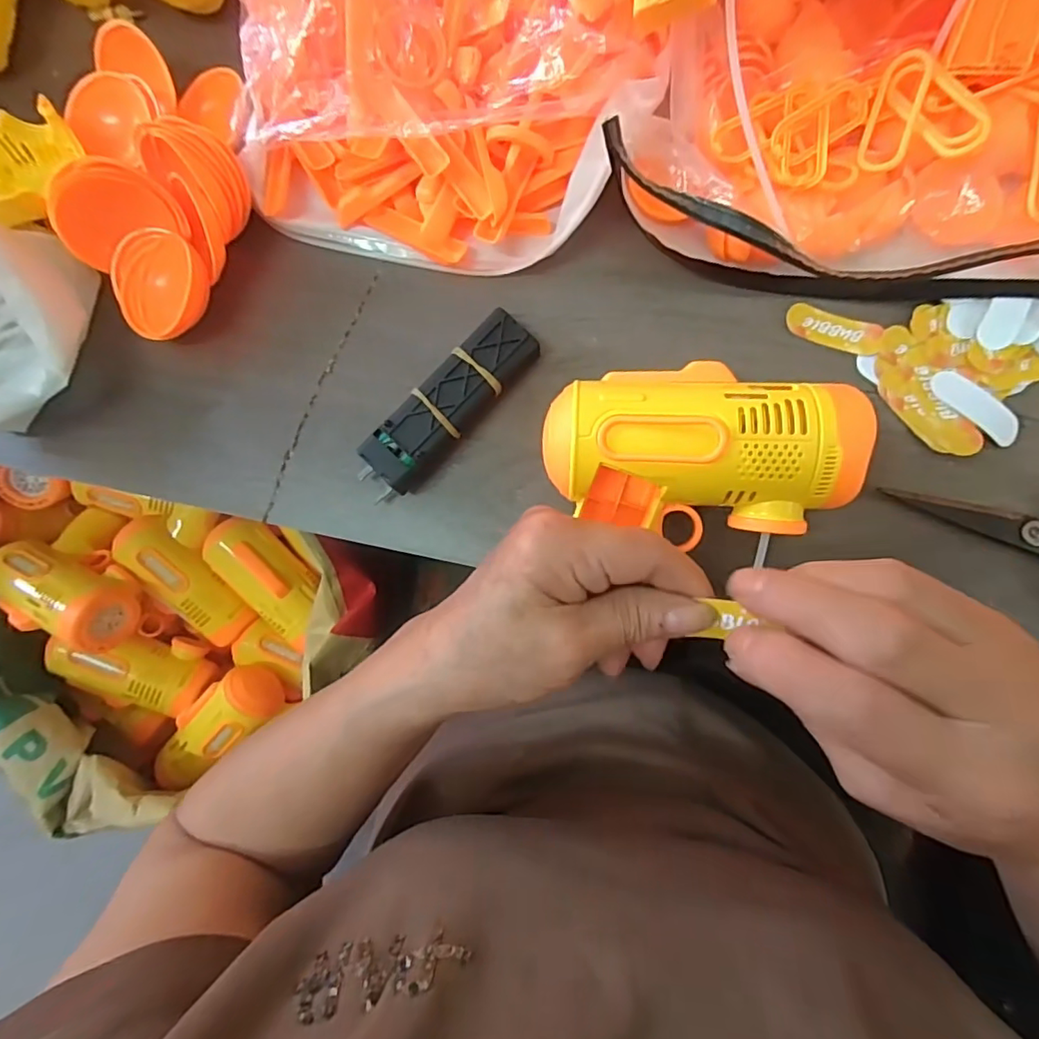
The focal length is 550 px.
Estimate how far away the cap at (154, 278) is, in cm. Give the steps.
Opposite edges: (160, 228), (160, 342)
Physical size ~ 6.5 cm
Size in the image = 342 - 228 = 114 px
Depth = focal length * physical size / size in the image = 550 * 6.5 / 114 = 31.4 cm
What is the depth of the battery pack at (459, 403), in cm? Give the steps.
Opposite edges: (523, 327), (377, 478)
Physical size ~ 11.3 cm
Size in the image = sqrt((523 - 377)**2 + (478 - 327)**2) = 210 px
Depth = focal length * physical size / size in the image = 550 * 11.3 / 210 = 29.6 cm
